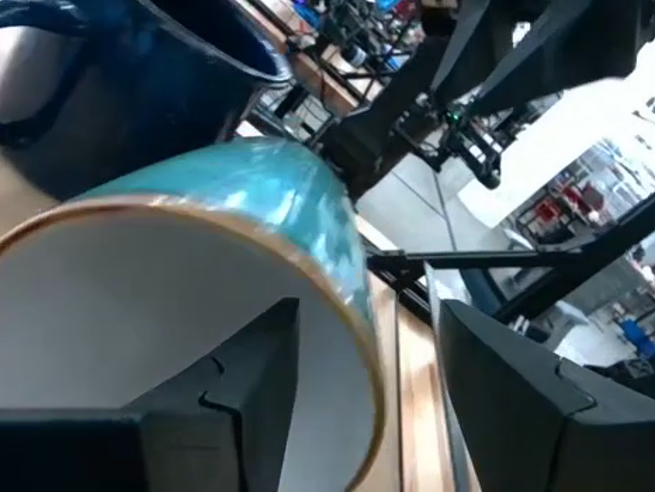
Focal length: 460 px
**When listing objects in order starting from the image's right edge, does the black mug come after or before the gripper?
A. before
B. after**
B.

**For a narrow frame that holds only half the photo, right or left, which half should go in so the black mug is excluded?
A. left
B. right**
B.

